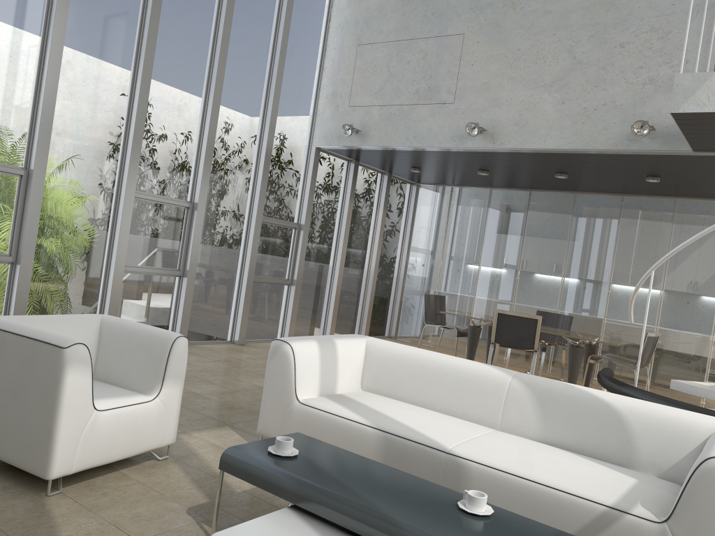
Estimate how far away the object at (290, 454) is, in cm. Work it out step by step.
Edge pixels: (267, 450), (298, 453)
Real size ≈ 13.4 cm
Size in pixels = sqrt((298 - 267)^2 + (453 - 450)^2) = 31 px
Focal length ≈ 620 px
Distance = focal length * real size / size in pixels = 620 * 13.4 / 31 = 268.0 cm
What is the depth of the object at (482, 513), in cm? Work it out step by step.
Edge pixels: (456, 504), (494, 511)
Real size ≈ 14.2 cm
Size in pixels = sqrt((494 - 456)^2 + (511 - 504)^2) = 39 px
Distance = focal length * real size / size in pixels = 620 * 14.2 / 39 = 225.7 cm
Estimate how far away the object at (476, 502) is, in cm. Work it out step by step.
Edge pixels: (462, 499), (487, 499)
Real size ≈ 9.2 cm
Size in pixels = 487 - 462 = 25 px
Distance = focal length * real size / size in pixels = 620 * 9.2 / 25 = 228.2 cm
